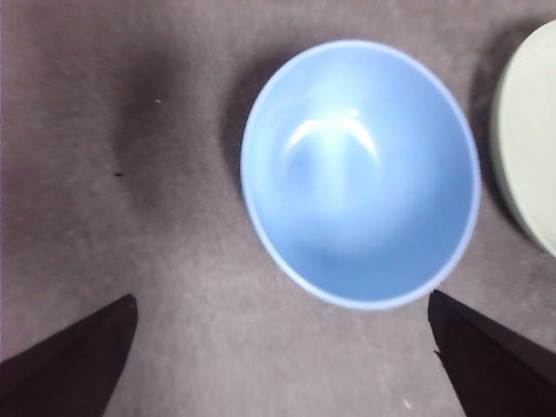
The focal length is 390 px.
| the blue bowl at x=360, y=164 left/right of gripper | right |
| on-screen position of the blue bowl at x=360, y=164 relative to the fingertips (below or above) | above |
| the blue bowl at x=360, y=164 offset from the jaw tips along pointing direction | 146 millimetres |
